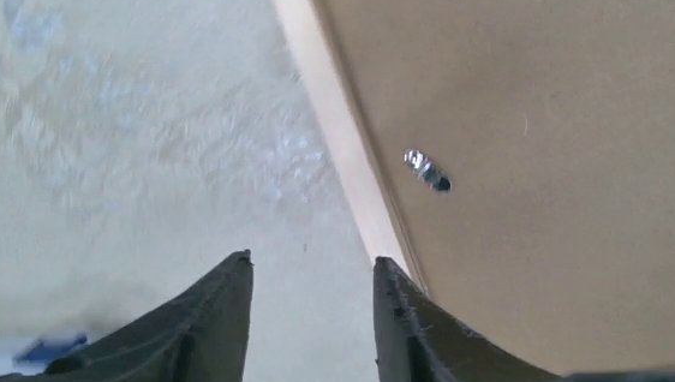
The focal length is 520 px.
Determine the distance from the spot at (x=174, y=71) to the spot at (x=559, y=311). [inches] 8
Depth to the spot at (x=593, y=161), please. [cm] 20
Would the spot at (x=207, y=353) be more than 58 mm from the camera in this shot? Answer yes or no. Yes
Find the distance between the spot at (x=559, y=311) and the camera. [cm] 22
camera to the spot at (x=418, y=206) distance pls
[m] 0.23
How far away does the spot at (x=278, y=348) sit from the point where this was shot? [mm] 271
